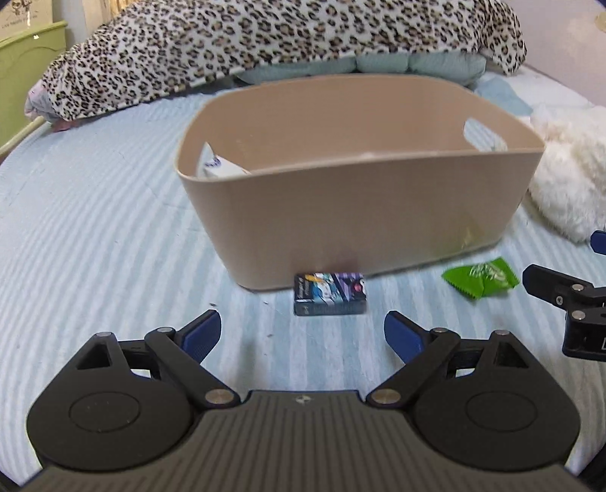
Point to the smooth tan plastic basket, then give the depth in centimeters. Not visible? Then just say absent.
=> <360, 211>, 16.5 centimeters
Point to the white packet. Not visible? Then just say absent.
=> <218, 167>
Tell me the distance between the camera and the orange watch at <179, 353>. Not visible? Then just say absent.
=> absent
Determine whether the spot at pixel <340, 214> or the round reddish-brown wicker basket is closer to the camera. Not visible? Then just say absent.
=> absent
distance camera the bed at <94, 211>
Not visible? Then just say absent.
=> 30.5 centimeters
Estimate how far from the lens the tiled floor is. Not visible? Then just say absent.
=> absent
